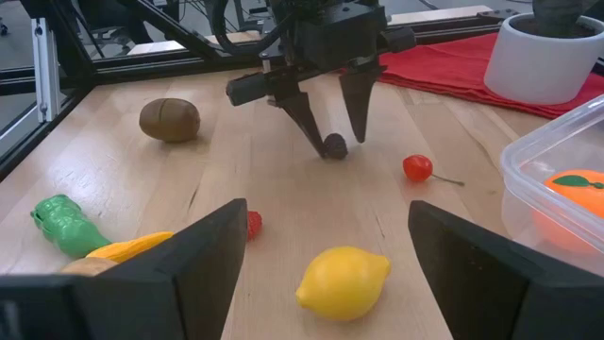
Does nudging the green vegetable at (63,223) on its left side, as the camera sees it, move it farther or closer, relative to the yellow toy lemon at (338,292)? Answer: closer
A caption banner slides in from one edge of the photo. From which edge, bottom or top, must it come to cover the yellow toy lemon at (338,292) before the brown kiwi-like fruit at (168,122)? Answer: bottom
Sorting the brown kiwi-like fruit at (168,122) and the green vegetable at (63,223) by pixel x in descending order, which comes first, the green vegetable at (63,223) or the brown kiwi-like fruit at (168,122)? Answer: the brown kiwi-like fruit
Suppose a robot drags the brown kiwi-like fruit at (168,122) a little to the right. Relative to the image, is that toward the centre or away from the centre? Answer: toward the centre
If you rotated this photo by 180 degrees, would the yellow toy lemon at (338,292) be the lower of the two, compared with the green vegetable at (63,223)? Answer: no
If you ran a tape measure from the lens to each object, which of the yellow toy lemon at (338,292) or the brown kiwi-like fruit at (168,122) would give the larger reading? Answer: the brown kiwi-like fruit
